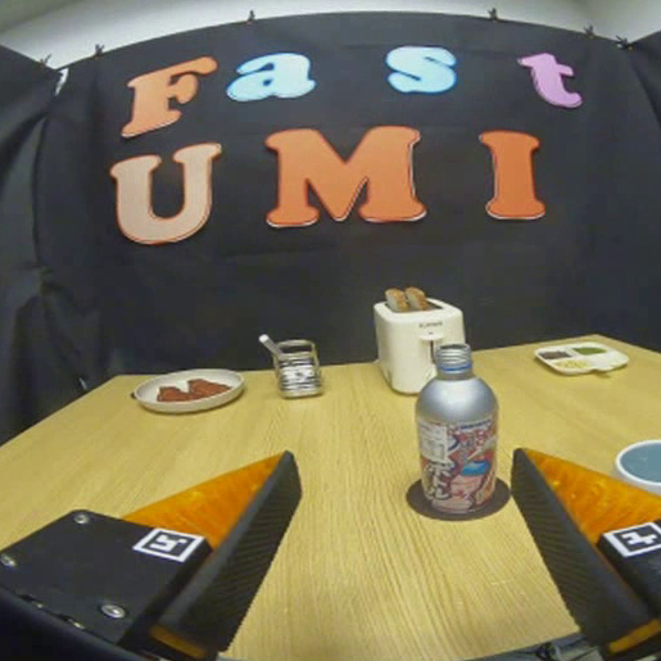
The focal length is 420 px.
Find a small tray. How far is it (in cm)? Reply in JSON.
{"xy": [580, 357], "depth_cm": 73.9}
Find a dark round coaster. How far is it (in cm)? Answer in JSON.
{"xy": [422, 507], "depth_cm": 33.8}
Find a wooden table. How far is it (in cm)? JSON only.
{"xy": [356, 580], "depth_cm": 24.6}
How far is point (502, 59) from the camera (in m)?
0.846
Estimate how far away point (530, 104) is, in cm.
87.1
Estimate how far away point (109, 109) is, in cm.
77.7
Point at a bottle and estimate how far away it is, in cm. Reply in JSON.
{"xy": [457, 431], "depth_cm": 31.3}
